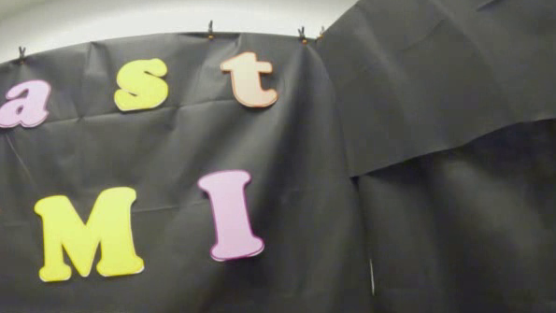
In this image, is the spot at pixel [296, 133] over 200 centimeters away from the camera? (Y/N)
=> N
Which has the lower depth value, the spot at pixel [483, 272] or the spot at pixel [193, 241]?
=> the spot at pixel [483, 272]
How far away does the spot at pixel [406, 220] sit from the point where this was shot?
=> 82.7 centimeters
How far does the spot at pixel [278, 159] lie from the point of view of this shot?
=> 100.1 centimeters
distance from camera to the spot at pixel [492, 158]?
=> 58.4 centimeters
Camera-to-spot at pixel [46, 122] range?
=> 83.9 centimeters
